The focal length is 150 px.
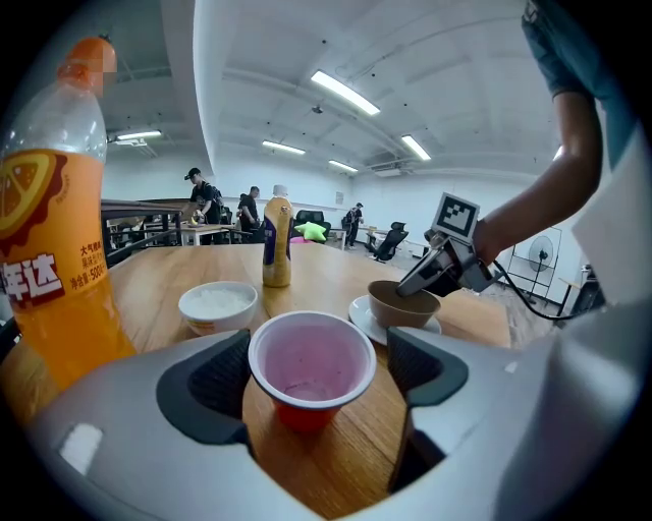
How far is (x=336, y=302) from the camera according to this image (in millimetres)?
302

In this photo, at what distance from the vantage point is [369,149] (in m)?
4.511

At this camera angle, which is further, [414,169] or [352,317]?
[414,169]

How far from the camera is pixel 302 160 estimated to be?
17.755ft

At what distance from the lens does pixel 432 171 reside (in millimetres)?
3875

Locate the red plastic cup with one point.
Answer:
(310,359)

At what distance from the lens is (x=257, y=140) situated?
4.070 meters

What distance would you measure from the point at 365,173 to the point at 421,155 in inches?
129.84

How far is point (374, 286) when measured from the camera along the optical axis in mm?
269

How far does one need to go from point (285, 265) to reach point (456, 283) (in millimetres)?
342

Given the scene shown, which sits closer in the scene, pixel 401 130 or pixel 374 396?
pixel 374 396

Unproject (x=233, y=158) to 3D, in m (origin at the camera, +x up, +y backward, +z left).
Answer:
(3.382, -4.193, 2.996)

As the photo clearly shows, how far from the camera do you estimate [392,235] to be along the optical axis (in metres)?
2.772

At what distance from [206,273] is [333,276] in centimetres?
36.6

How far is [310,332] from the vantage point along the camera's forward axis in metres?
0.115

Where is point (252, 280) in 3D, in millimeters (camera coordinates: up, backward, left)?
(-55, -364, 178)

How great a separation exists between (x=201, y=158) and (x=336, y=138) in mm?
3831

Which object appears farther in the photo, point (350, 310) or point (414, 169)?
point (414, 169)
